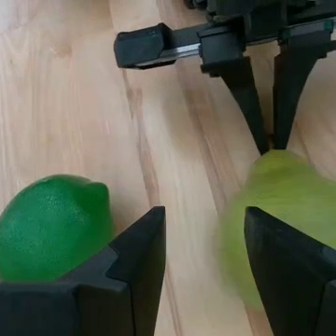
1. How far do the arm's fingertips sit from the green lime seen at 52,227 (centimeters)? Roughly is fine. Just the number.
10
